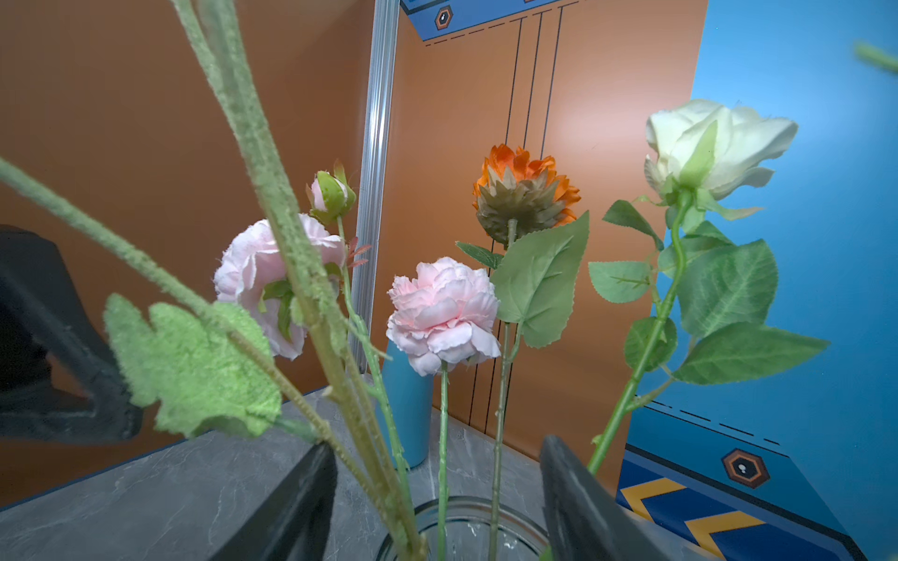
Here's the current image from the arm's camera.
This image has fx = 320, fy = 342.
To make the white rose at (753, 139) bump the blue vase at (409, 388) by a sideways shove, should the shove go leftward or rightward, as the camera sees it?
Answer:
Leftward.
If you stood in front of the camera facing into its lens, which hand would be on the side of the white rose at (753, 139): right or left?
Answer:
Left.
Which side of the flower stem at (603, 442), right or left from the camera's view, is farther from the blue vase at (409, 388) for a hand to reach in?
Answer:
Right.
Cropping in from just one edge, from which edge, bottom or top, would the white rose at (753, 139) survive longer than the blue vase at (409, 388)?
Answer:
Bottom.
